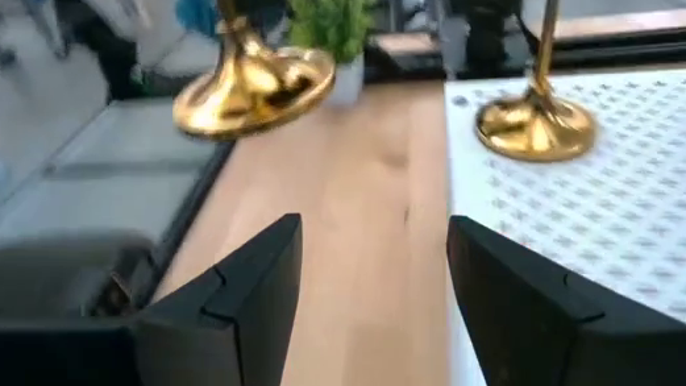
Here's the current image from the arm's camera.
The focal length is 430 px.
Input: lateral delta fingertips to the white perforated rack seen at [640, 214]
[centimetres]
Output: 12.1cm right
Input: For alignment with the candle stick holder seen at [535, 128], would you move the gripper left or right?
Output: right
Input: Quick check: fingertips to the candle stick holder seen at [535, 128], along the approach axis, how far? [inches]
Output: 5.2in
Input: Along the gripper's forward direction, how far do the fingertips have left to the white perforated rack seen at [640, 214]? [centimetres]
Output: 6.9cm
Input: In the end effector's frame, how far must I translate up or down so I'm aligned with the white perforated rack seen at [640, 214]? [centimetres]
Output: 3.1cm down
